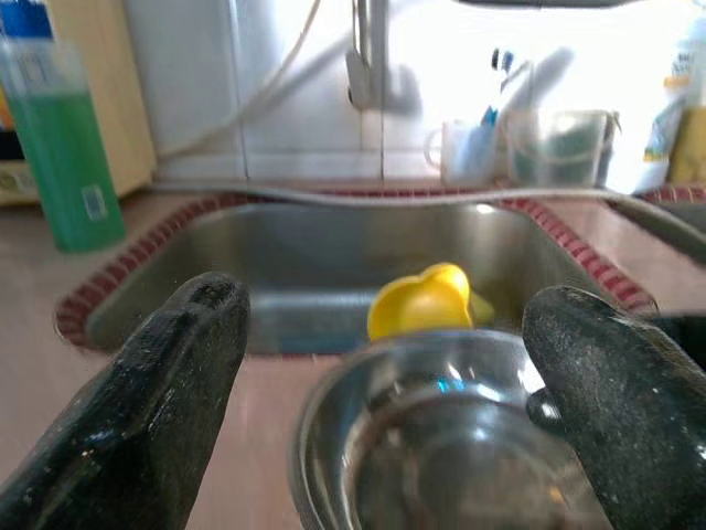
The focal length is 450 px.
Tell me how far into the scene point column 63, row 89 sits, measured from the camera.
Around 13.9in.
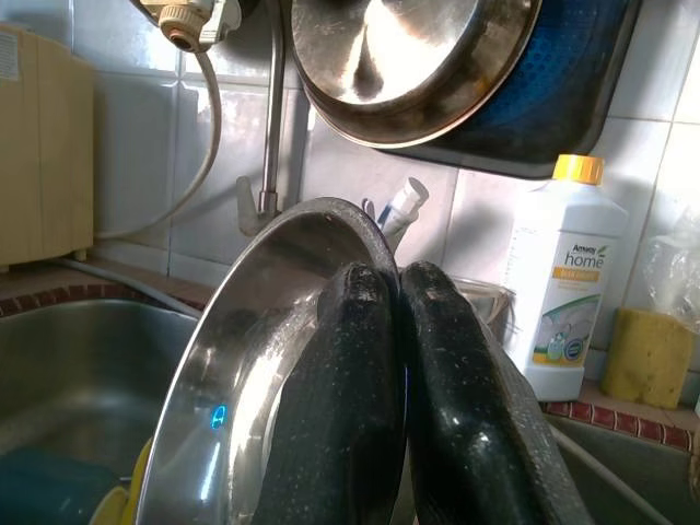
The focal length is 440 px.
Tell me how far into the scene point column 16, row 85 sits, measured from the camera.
Around 19.7in.
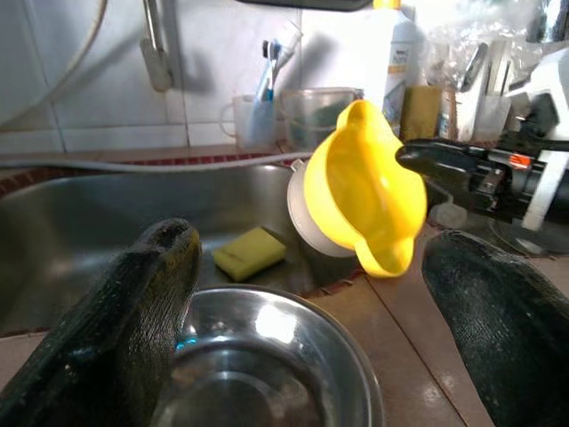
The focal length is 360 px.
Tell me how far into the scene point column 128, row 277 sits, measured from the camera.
Around 2.6in.
